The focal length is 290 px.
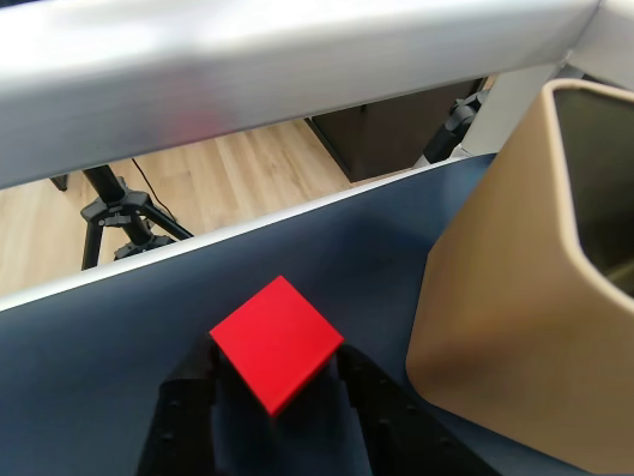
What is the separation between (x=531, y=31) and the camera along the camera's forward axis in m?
0.124

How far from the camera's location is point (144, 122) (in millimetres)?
83

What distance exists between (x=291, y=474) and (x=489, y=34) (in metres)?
0.171

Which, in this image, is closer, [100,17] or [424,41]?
[100,17]

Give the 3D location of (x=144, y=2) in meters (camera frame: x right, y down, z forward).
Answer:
(-0.044, -0.060, 0.071)

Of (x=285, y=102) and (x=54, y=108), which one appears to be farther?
(x=285, y=102)

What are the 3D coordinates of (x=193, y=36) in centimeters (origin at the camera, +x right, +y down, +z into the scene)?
(-3.2, -5.3, 7.5)

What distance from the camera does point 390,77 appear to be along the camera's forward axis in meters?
0.112

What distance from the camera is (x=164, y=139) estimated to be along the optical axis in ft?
0.294

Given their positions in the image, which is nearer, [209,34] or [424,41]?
[209,34]

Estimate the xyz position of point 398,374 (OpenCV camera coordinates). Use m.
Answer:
(0.031, 0.052, 0.116)

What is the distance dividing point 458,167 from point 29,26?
18.8cm

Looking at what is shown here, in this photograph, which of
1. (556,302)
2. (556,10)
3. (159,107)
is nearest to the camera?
(556,302)

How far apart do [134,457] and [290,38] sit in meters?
0.141

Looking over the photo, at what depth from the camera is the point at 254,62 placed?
0.085 m

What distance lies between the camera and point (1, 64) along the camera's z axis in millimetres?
60

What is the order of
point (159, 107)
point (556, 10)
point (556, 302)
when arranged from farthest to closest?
1. point (556, 10)
2. point (159, 107)
3. point (556, 302)

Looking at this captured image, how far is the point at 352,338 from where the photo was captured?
120 mm

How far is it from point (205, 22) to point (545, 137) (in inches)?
3.48

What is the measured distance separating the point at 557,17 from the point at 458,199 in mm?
79

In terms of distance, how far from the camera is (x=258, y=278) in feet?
0.423

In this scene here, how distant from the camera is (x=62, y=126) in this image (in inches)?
2.87

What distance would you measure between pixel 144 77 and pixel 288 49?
0.135 ft
